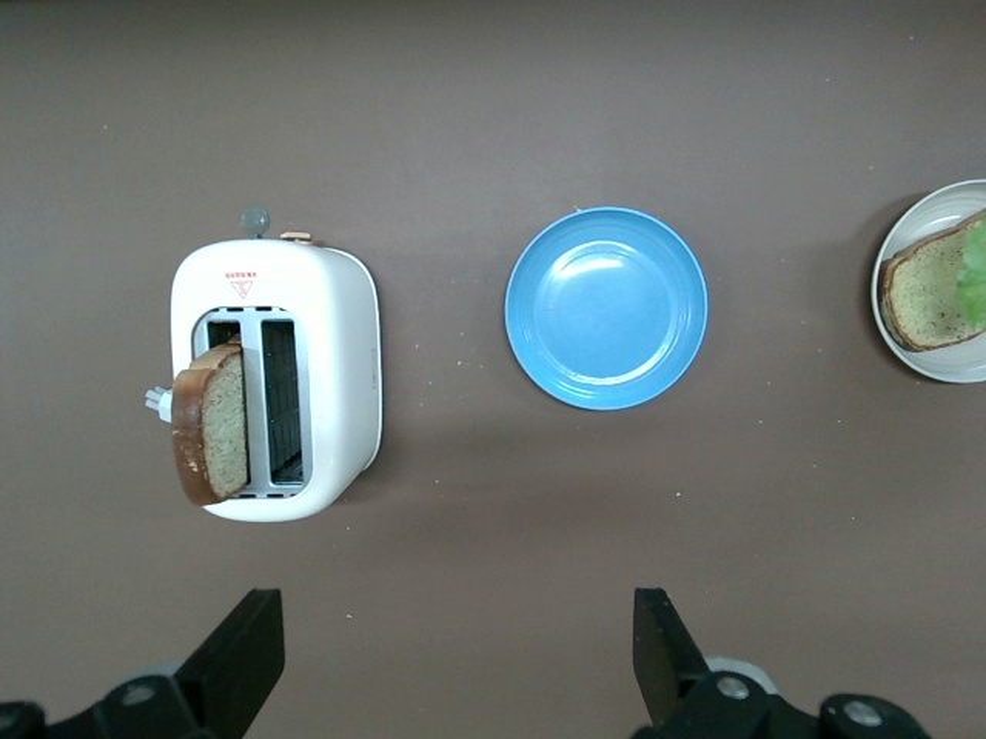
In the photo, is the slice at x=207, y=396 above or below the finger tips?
The slice at x=207, y=396 appears above the finger tips in the photo.
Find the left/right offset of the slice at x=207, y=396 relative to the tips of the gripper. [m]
For the slice at x=207, y=396: 0.184 metres left.
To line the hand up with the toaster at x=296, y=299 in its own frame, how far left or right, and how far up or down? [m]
The gripper should go 0.142 metres left and 0.095 metres up.
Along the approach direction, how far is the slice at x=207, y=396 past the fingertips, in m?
About 0.235 metres along the axis.
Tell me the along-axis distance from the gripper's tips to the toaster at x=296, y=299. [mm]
292 millimetres along the approach axis.
